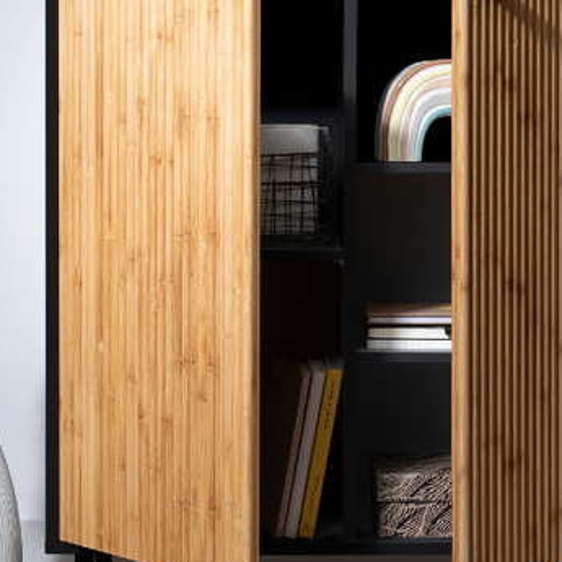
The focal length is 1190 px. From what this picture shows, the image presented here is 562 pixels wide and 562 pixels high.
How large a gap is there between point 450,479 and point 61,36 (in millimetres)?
1020

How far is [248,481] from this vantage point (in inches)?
73.9

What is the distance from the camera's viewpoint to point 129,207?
195cm

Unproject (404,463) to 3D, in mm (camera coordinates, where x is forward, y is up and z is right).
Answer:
(2205, -327, 223)

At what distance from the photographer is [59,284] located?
2.03 m

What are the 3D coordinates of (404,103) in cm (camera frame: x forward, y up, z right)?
(202, 30, 21)

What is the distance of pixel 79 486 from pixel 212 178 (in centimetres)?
59

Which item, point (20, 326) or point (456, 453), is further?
point (20, 326)

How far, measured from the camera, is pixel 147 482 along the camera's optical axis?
1.98 meters

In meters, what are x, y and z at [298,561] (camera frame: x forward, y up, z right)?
(2.48, -0.56, 0.04)

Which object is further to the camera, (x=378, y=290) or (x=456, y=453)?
(x=378, y=290)

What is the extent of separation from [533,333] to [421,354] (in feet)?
0.65

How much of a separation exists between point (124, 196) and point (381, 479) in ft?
2.20

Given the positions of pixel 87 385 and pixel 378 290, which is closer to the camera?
pixel 87 385

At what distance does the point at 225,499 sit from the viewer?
1.90m

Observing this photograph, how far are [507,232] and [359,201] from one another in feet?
1.83

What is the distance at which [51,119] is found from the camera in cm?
200

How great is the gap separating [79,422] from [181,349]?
256 millimetres

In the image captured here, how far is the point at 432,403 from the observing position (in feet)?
8.20

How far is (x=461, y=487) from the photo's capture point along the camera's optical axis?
6.32 feet

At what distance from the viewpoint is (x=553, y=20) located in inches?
75.6
